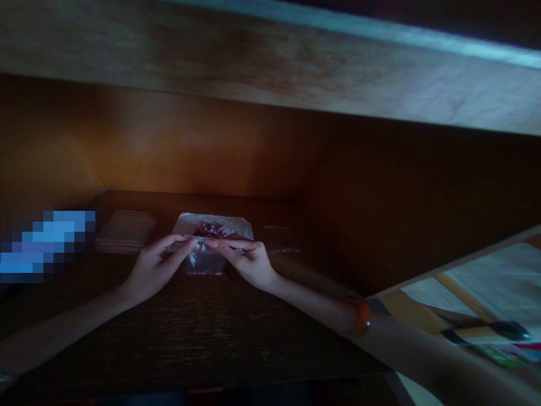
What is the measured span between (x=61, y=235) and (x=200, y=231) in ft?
0.782

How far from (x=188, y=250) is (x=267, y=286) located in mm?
129

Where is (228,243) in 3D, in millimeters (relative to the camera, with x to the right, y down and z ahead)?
(-64, 80, 259)

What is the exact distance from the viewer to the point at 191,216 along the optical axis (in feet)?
1.320

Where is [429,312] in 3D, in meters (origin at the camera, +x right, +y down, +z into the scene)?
(0.324, 0.307, 0.447)

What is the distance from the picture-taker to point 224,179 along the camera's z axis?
1.536 feet

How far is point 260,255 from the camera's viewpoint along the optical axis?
264mm

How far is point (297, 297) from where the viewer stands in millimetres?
262

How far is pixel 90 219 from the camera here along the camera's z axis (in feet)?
0.943

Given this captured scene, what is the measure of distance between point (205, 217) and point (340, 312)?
325 millimetres

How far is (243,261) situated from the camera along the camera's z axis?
0.814 feet

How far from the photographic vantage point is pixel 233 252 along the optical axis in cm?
25.1

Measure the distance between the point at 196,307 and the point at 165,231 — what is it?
195 millimetres

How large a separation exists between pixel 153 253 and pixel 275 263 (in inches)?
8.58

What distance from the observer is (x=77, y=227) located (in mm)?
270

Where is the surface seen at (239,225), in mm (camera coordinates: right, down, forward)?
(-75, 70, 418)

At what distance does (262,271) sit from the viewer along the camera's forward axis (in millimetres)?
257
